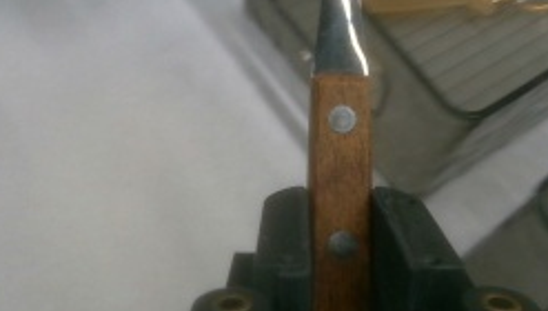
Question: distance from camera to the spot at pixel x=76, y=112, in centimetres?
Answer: Roughly 24.7 cm.

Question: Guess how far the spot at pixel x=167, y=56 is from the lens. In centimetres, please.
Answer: Approximately 26.4 cm.

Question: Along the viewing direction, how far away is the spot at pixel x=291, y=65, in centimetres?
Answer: It's about 25.7 cm away.

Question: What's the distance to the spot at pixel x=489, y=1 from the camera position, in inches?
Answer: It's 10.8 in away.

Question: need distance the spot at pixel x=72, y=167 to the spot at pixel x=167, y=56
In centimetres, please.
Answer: It comes to 7.7 cm.

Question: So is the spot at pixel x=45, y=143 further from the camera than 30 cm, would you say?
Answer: nope

